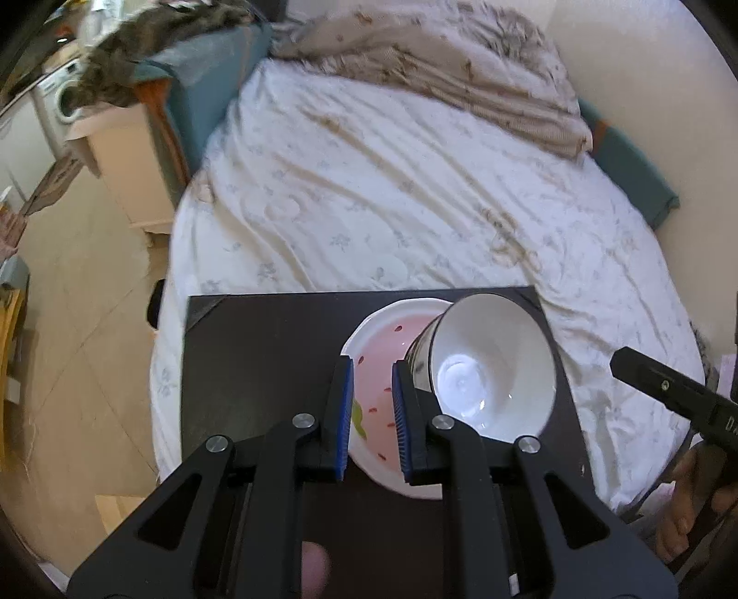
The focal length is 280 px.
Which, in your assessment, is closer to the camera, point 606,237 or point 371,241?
point 371,241

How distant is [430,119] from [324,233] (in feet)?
1.710

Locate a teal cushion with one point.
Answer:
[632, 169]

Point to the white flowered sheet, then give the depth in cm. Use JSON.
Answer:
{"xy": [392, 184], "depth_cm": 45.6}

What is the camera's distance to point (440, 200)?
1.506 feet

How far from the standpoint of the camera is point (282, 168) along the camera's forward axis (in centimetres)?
41.8

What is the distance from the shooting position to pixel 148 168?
527 mm

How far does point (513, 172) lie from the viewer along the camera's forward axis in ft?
1.841

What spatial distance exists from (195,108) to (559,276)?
666 millimetres

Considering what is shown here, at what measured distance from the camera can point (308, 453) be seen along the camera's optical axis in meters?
0.069

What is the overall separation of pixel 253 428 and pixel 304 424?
20.5 cm

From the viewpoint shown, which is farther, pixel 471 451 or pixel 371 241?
pixel 371 241

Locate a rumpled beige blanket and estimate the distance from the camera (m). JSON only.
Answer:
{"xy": [461, 82], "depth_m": 0.723}

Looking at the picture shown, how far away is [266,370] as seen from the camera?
0.878 feet

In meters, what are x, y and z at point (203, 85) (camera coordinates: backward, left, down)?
(-0.309, 0.277, -0.348)

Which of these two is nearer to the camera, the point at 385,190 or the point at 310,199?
the point at 310,199

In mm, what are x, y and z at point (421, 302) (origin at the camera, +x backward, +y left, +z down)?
(-293, -53, 6)

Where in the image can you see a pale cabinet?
(123, 160)

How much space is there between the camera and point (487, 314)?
0.640 feet

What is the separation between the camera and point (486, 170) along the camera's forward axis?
52.9 centimetres

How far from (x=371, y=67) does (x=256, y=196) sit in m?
0.759
